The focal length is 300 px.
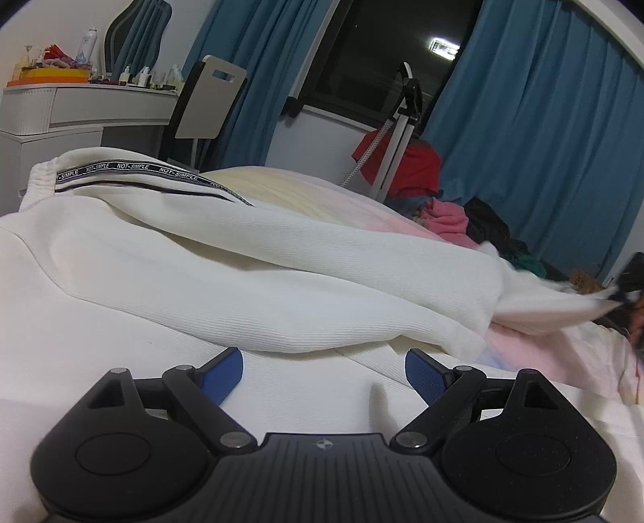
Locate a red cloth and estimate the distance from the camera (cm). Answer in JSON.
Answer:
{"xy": [420, 164], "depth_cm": 121.3}

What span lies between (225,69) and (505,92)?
1420mm

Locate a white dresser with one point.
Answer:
(60, 113)

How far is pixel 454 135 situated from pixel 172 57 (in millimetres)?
1721

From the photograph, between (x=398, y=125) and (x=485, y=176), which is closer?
(x=398, y=125)

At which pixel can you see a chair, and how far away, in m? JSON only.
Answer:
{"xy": [205, 105], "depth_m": 1.021}

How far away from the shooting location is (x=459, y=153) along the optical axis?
139.5 cm

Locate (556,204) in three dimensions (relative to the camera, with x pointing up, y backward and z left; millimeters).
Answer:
(448, -1365, -1359)

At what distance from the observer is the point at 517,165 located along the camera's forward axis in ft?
4.472

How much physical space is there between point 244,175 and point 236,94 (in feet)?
3.121

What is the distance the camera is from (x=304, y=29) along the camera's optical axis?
126.0 cm

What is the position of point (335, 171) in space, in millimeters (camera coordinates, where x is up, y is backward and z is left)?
(622, -1665, -51)

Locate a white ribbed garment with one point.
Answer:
(250, 266)

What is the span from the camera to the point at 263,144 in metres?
1.596

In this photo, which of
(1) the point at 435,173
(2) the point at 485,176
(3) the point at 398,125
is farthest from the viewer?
(2) the point at 485,176

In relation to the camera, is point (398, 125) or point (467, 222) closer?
point (398, 125)

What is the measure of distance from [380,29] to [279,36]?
61.5 cm

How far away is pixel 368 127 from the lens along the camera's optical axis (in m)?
1.535

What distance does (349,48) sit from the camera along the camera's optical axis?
1.443 metres

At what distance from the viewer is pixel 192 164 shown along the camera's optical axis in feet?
5.098

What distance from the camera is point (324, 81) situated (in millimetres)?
1558
